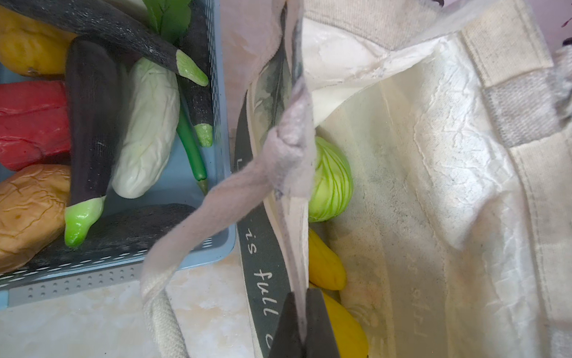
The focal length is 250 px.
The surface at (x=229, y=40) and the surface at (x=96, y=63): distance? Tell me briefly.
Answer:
Just about 16.7cm.
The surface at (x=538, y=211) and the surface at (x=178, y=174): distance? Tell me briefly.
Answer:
Just about 30.4cm.
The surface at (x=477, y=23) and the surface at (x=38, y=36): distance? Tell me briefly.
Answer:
Just about 32.2cm.
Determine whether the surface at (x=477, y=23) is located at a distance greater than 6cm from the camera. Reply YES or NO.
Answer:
YES
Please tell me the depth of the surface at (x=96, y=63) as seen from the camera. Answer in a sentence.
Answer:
I'd estimate 20.5cm.
